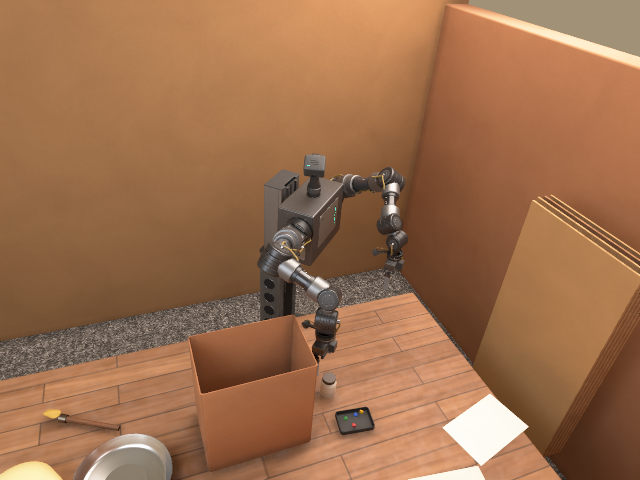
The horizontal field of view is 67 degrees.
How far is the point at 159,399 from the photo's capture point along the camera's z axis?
71.82 inches

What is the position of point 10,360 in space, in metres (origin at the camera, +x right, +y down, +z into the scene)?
(-1.816, 0.707, 2.853)

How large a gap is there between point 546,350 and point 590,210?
63.0 centimetres

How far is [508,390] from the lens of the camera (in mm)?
2284

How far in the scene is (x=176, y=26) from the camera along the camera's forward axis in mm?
2350

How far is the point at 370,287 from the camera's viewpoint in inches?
142.62

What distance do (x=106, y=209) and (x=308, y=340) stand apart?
1439 mm

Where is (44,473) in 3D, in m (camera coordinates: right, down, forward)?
(-0.820, 0.695, 1.447)

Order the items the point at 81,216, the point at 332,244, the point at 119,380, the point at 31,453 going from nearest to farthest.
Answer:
the point at 31,453 < the point at 119,380 < the point at 81,216 < the point at 332,244

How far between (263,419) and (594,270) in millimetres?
1264

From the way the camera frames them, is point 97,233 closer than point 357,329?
No

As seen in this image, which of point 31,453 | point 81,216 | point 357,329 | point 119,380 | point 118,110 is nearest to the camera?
point 31,453

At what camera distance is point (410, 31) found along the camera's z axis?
2799 millimetres

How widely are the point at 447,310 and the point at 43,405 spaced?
237.6cm

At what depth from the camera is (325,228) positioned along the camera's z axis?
2251 millimetres

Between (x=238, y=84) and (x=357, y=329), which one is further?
(x=238, y=84)

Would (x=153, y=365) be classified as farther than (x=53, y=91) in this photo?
No

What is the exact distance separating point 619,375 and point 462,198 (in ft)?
4.098

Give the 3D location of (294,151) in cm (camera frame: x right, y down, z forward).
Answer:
(-15.5, -53.9, 296.0)

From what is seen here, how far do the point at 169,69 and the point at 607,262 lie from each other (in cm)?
212.8

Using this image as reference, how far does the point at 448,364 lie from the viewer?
2.061m

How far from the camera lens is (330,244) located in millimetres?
3482

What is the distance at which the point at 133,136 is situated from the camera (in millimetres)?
2566
